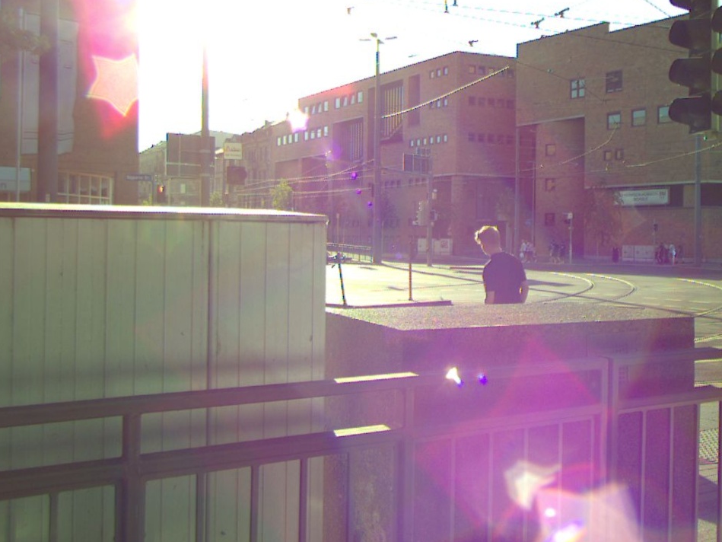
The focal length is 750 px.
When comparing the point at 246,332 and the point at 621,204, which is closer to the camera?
the point at 246,332

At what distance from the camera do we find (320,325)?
12921mm

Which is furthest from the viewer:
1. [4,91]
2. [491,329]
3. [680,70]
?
[4,91]

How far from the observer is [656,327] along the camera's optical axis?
41.7ft

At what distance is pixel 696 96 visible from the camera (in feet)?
16.3

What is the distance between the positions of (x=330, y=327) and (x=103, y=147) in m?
17.7

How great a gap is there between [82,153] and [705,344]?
74.0 ft

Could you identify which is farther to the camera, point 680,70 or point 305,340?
point 305,340

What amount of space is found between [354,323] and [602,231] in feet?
196

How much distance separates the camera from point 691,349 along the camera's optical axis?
34.0 ft

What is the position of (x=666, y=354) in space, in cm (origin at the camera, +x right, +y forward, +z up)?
(410, 998, -107)

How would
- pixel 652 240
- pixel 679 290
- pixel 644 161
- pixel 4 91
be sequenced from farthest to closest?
1. pixel 644 161
2. pixel 652 240
3. pixel 4 91
4. pixel 679 290

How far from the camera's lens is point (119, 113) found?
27.4m

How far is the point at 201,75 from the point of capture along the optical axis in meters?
32.3

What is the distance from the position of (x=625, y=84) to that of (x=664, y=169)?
8393 millimetres

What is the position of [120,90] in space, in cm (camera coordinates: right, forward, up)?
(-879, 2741, 636)

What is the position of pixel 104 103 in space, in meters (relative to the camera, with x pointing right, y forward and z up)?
(-9.26, 27.20, 5.82)

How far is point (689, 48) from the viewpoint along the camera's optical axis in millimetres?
5234

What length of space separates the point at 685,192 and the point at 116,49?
50.3 meters

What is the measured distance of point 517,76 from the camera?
75633mm

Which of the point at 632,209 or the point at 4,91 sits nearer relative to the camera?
the point at 4,91

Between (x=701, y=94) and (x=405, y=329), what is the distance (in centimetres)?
772

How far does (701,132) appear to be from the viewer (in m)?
5.22
